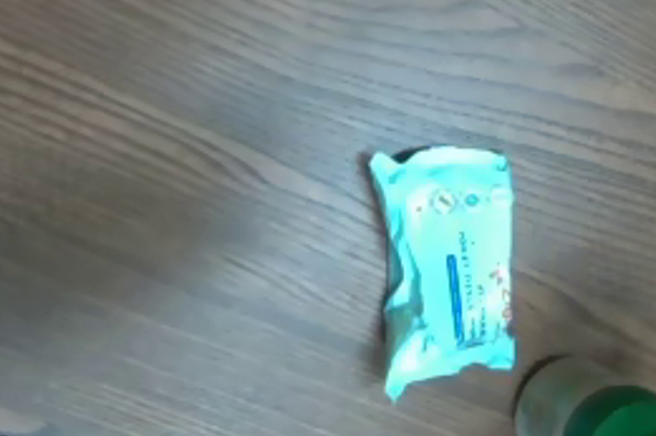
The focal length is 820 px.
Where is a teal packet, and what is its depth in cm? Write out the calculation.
Position in the image: (445, 192)
Opposite edges: (439, 147), (456, 370)
Size in pixels = sqrt((456 - 439)^2 + (370 - 147)^2) = 224 px
Real size: about 11.7 cm
Distance from the camera = focal length * real size / size in pixels = 820 * 11.7 / 224 = 42.8 cm
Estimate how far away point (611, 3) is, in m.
0.465
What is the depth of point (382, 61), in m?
0.431
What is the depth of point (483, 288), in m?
0.415
